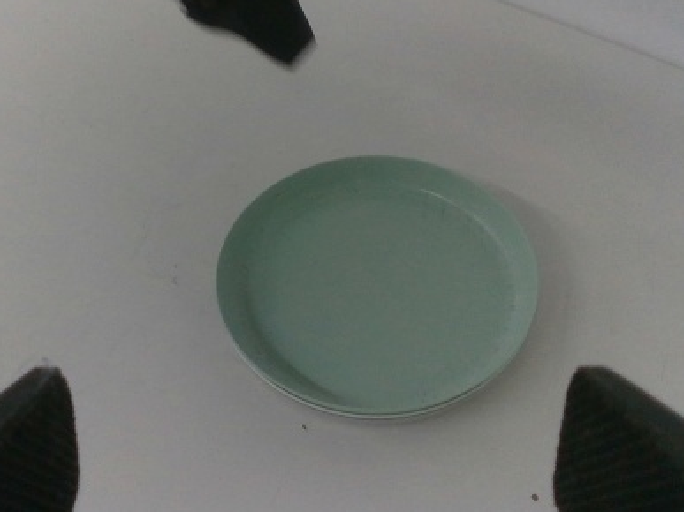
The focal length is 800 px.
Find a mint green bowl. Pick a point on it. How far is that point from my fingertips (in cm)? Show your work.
Where the fingertips would meet: at (313, 436), depth ≈ 11.9 cm
Mint green bowl: at (379, 272), depth ≈ 49.1 cm
Ahead = object depth − fingertip depth = 49.1 − 11.9 = 37.2 cm
Right of the fingertips ≈ 6.4 cm
Down from the fingertips ≈ 0.0 cm
Total distance = √(ahead² + right² + down²) = √(37.2² + 6.4² + 0.0²) = 37.7 cm
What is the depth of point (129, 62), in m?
0.67
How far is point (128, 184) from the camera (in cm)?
57.2
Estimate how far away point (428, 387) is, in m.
0.44
